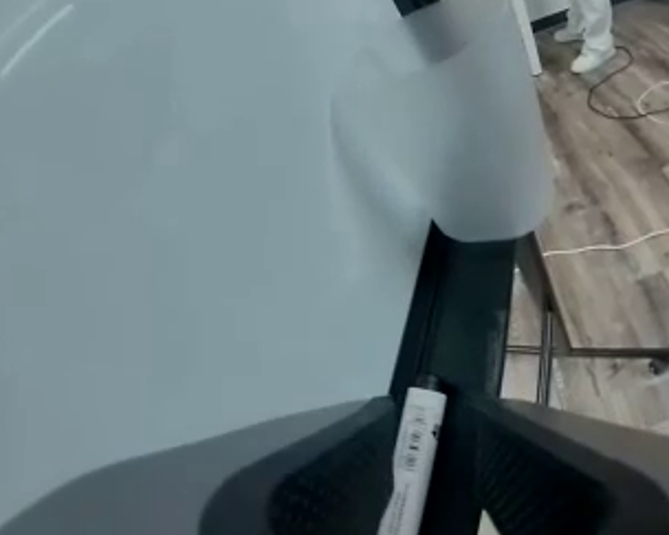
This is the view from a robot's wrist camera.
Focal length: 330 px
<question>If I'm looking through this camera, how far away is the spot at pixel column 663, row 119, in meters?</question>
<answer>0.831</answer>
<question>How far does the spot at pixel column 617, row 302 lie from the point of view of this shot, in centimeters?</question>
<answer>74.0</answer>
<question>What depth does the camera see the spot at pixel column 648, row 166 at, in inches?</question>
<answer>32.3</answer>
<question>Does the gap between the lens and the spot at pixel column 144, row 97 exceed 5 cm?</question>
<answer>yep</answer>
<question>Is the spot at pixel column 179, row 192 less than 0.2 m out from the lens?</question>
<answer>yep</answer>
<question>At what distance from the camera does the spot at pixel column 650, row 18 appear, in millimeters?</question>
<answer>1065</answer>
